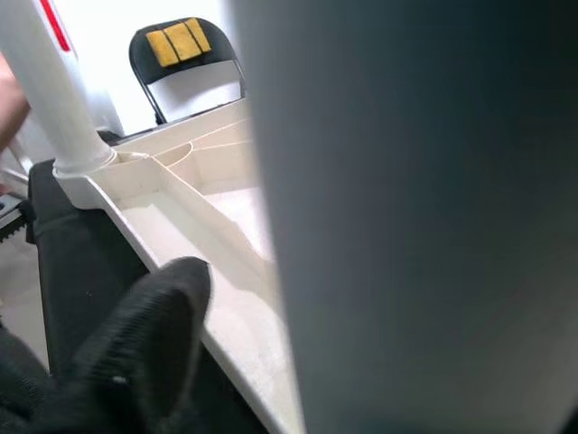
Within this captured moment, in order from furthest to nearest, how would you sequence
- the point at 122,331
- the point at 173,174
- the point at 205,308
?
the point at 173,174 > the point at 205,308 > the point at 122,331

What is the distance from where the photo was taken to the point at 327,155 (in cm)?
6.4

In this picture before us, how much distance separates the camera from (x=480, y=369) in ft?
0.243

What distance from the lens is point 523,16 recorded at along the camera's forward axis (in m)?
0.044

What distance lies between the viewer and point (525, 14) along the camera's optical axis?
0.044m

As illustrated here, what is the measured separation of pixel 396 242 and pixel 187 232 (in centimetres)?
21.5

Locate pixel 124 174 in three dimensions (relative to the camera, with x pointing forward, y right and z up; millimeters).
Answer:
(296, -134, 31)

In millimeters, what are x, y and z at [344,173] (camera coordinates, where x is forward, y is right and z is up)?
(66, 10, 7)

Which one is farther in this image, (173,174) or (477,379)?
(173,174)

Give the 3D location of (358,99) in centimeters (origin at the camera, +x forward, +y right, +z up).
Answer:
(5.7, 1.1, 1.8)

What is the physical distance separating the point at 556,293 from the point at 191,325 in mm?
68

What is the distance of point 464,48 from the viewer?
0.155 ft

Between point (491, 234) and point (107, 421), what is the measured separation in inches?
2.65

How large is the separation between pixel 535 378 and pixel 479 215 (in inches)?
1.46

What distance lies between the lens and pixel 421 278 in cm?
7.0

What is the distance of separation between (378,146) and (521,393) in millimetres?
59

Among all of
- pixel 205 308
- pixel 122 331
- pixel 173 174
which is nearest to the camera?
pixel 122 331

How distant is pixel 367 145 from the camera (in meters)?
0.062

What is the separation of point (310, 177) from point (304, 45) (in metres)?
0.024

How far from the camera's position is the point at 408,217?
0.067 meters

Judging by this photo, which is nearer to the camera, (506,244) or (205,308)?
(506,244)

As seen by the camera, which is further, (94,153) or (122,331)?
(94,153)

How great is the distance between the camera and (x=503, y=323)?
6.7 cm
